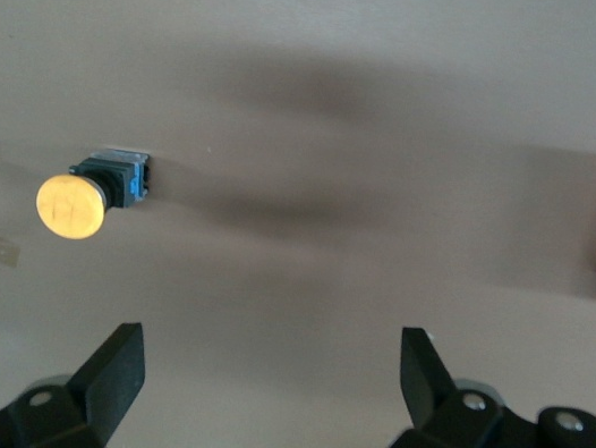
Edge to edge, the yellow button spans 3.9 centimetres.
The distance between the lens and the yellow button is 24.7 centimetres.
